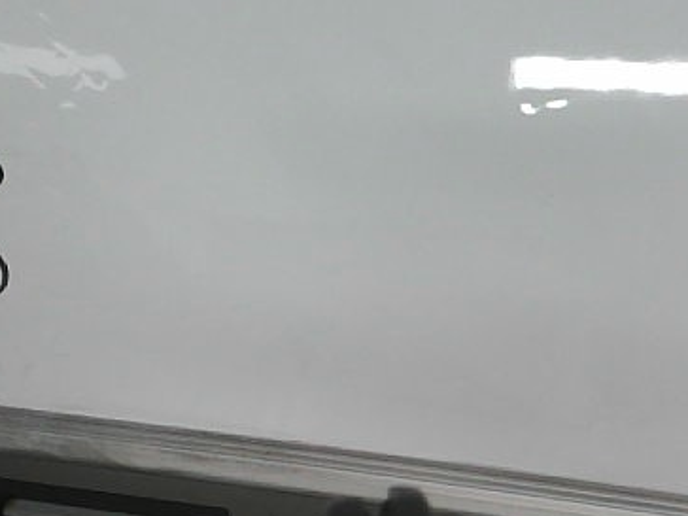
The distance from the camera to the point at 203,354 exceeds that to the point at 651,197 by five centimetres.
A string stretched from the point at 280,447 to the point at 520,84 would measure sixteen centimetres.
In the real scene, the point at 503,310 and the point at 203,354 are separated by twelve centimetres, point to point.
Measured point to point, the point at 403,375 and the point at 651,197 are eleven centimetres apart.
The point at 503,310 appears at a camera distance of thirty-two centimetres.
Judging by eye, the point at 403,375 is thirty-three centimetres from the camera.
